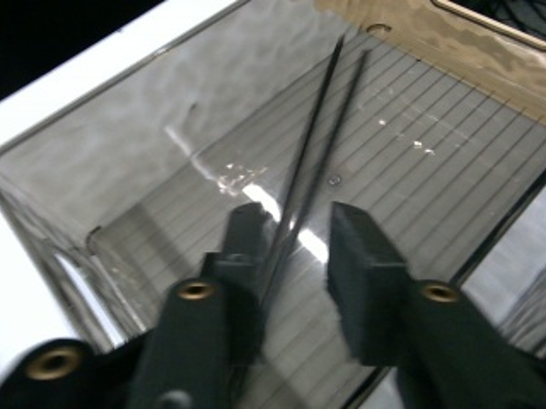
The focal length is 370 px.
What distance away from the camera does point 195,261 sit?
19.9 cm

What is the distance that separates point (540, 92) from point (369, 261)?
223 mm

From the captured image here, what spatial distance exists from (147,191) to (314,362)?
0.440 ft

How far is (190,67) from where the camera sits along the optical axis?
7.49 inches

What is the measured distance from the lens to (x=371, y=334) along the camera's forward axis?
0.08 metres

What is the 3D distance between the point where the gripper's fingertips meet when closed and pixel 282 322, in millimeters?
84

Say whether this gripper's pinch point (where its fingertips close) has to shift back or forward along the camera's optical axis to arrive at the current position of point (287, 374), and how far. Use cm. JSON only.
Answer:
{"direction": "forward", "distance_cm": 5.6}

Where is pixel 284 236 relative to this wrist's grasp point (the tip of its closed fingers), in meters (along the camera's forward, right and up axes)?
(0.089, 0.001, -0.011)

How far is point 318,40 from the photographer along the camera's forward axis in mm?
247

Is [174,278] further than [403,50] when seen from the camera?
No

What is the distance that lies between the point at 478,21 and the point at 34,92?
1.034 feet

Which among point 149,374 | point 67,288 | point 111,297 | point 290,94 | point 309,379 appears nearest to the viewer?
point 149,374

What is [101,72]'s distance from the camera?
0.28 metres

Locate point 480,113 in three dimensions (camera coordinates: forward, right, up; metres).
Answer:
(0.230, 0.127, 0.056)

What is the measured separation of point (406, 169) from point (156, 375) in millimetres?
195

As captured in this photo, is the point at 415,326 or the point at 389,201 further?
the point at 389,201

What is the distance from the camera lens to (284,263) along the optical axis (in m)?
0.19

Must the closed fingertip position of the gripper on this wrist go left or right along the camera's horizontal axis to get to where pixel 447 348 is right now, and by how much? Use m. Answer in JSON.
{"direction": "right", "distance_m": 0.021}

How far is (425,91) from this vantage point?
9.56 inches

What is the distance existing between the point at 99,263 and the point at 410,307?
182 millimetres

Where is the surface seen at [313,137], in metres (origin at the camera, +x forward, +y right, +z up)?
(0.231, 0.025, 0.042)

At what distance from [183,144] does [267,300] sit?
0.10 m

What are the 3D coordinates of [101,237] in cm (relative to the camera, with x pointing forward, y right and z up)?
(21.1, -9.9, -1.9)

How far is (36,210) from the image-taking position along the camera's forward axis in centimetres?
16.6

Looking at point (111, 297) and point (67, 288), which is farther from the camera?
point (111, 297)

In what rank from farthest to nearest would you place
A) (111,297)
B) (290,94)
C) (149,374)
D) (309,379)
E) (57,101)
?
(57,101)
(290,94)
(111,297)
(309,379)
(149,374)

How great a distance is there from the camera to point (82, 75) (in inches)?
11.18
